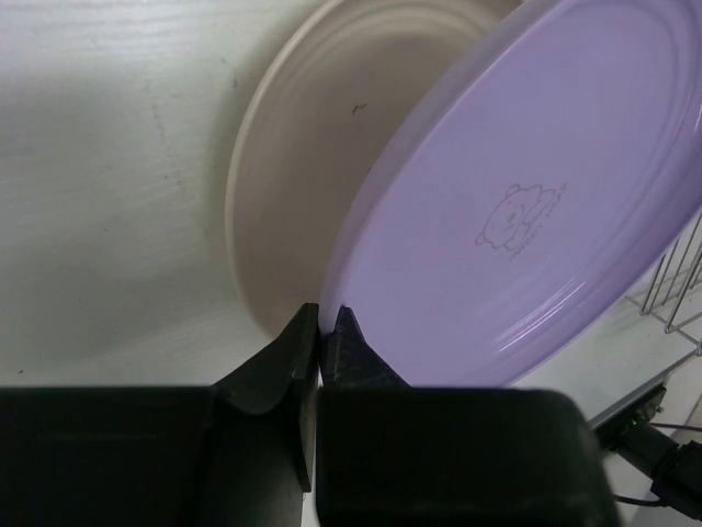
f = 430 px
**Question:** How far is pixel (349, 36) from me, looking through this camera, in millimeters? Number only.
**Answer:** 178

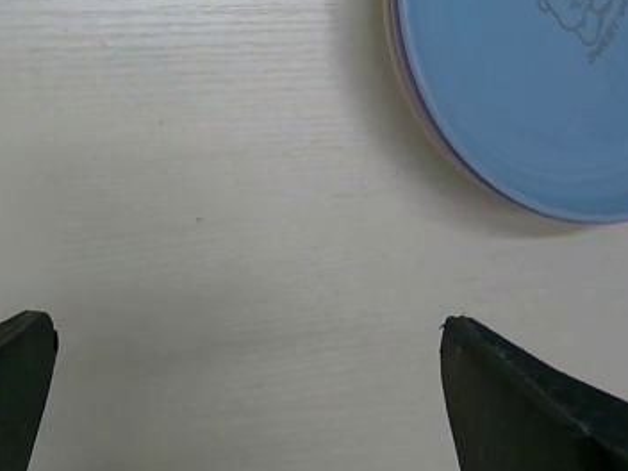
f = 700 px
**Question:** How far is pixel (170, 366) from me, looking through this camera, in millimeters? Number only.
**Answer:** 323

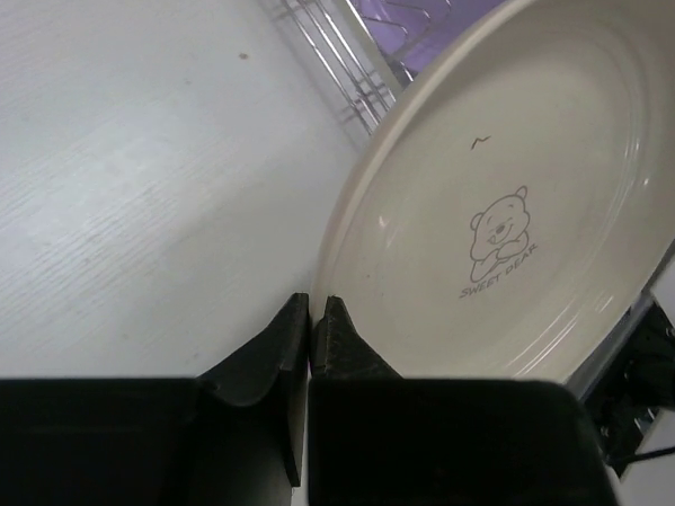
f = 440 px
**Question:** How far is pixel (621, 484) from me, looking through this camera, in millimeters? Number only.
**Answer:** 534

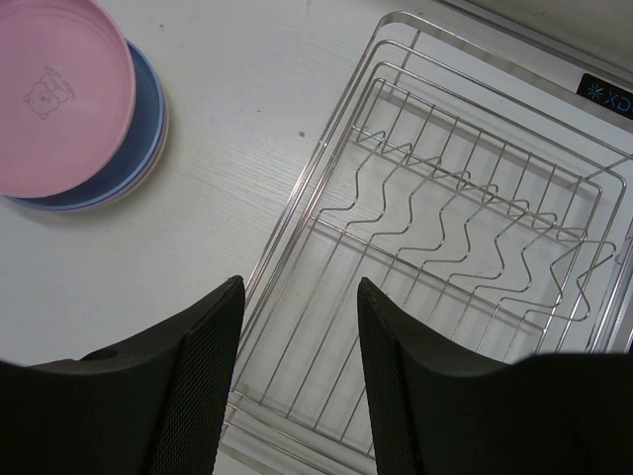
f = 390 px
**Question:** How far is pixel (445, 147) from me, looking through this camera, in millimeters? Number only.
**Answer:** 435

